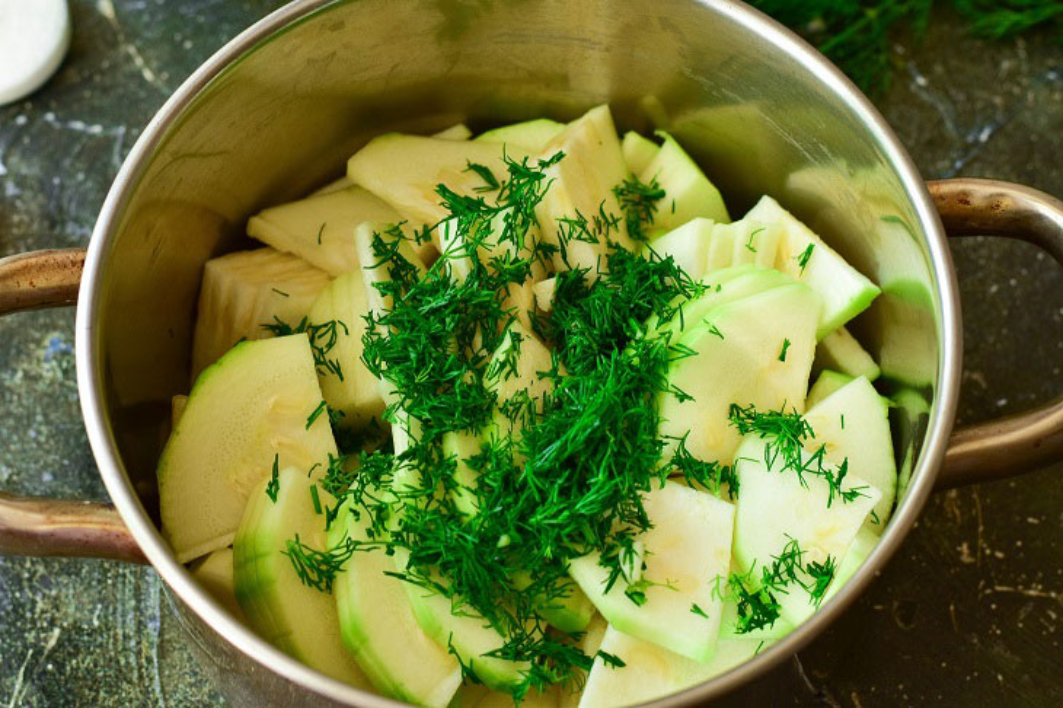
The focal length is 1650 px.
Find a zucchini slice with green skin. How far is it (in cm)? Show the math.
Pixel: (239, 439)
Opposite edges: (169, 541), (306, 340)
Size in the image = √((306 − 169)² + (541 − 340)²) = 243 px
Actual size ≈ 5.5 cm
Distance = focal length × actual size / size in the image = 1650 × 5.5 / 243 = 37.3 cm
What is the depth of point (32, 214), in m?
0.455
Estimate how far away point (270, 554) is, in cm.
35.1
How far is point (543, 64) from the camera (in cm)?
41.3
